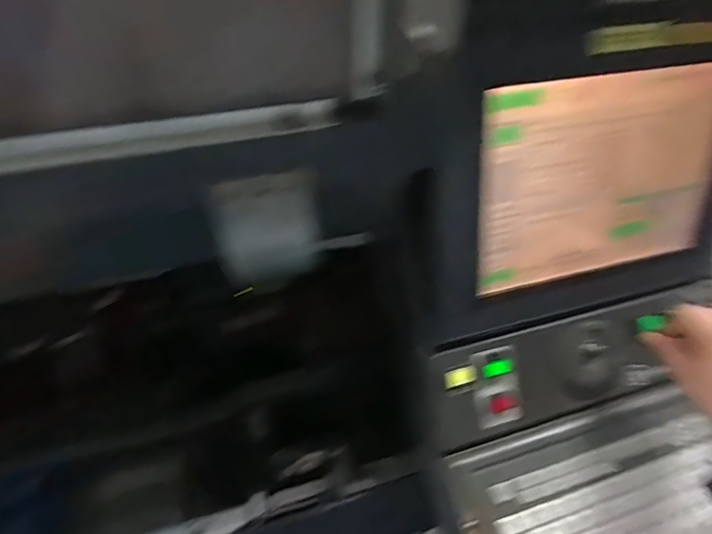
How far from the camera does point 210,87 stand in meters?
0.541

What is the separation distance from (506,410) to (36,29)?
2.006ft

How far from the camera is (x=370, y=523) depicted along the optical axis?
54.3 centimetres

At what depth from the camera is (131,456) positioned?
711 millimetres

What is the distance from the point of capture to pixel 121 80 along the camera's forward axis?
534mm

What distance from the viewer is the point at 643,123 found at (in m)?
0.443

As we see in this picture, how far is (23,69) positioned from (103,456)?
0.511 m

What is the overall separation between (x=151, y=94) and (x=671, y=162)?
0.563m

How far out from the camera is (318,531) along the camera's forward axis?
21.72 inches

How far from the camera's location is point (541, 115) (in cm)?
40.4

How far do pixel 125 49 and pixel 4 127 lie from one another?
14.4cm

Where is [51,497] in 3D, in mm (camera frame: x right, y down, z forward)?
(-404, 307, 666)

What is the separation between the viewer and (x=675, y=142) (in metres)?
0.476

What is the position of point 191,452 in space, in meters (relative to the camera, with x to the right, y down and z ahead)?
(-0.237, 0.271, 0.719)

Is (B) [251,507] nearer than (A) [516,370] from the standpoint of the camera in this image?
No

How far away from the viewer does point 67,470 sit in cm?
68.9

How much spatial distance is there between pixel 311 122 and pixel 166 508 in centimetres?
61.4

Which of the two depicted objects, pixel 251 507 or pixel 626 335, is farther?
pixel 251 507

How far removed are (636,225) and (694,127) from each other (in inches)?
4.32

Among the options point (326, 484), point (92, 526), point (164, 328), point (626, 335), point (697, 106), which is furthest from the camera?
point (164, 328)

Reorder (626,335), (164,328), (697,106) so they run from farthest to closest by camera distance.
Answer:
1. (164,328)
2. (626,335)
3. (697,106)

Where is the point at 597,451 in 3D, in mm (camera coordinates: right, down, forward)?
(265, 201, 516)

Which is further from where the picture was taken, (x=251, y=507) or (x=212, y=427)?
(x=212, y=427)
